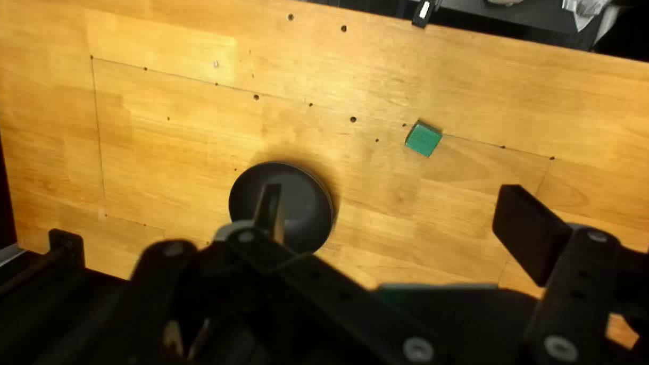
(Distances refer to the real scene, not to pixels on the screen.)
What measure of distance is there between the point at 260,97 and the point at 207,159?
15.2cm

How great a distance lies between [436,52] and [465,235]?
0.281 meters

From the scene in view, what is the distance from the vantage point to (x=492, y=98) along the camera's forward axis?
1.766 ft

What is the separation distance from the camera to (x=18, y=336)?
702 mm

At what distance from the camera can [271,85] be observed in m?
0.606

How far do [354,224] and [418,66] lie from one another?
268 millimetres

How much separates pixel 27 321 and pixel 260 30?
68.5 cm

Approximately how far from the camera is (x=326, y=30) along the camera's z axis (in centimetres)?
56.1

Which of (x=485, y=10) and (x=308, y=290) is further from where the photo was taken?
(x=485, y=10)

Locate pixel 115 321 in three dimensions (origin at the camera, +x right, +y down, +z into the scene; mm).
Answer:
(-44, 29, 81)

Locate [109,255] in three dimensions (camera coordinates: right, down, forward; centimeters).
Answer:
(-44.5, 15.1, 80.5)

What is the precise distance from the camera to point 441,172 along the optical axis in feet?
1.932

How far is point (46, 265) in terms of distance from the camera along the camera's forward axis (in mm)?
800

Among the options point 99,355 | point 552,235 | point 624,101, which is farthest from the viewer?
point 624,101

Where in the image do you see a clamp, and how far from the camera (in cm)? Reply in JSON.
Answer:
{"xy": [424, 11], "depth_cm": 51.1}

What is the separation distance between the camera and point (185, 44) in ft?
2.020

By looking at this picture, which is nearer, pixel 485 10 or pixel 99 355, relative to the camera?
pixel 99 355

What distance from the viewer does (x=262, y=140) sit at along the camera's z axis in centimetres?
64.1
